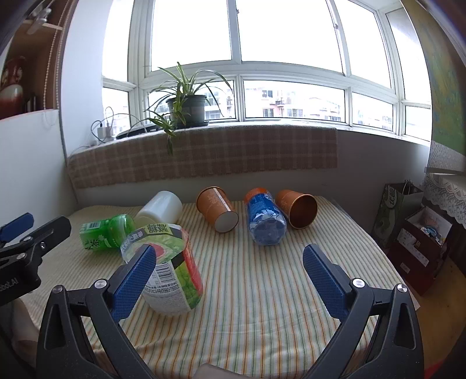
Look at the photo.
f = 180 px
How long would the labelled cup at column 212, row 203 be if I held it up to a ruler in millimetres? 104 millimeters.
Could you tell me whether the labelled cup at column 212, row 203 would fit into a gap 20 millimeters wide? No.
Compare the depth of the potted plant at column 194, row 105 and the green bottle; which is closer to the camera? The green bottle.
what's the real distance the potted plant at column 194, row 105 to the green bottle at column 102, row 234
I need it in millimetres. 495 millimeters.
